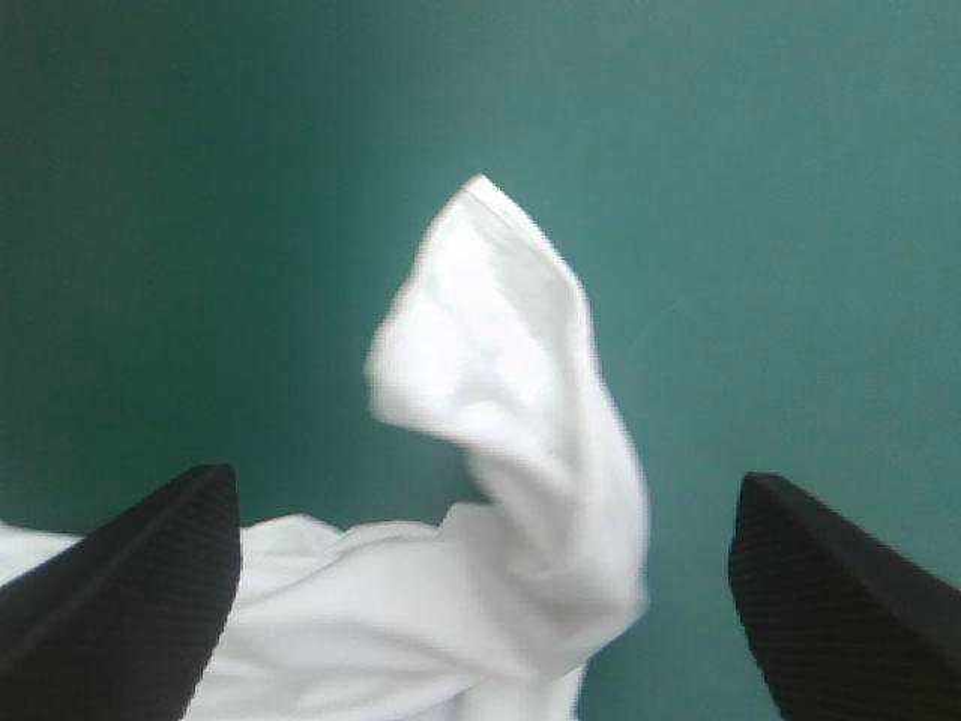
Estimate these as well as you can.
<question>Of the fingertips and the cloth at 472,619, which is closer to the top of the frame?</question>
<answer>The fingertips are nearer the top of the frame than the cloth at 472,619.</answer>
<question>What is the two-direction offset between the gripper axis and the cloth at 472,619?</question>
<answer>It's 0.2 in to the left and 5.7 in down in the gripper's frame.</answer>
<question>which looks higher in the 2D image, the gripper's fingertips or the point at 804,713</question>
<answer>In the 2D image, the gripper's fingertips appear higher than the point at 804,713.</answer>
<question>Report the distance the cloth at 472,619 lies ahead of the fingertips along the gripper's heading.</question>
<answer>About 5.4 in along the axis.</answer>
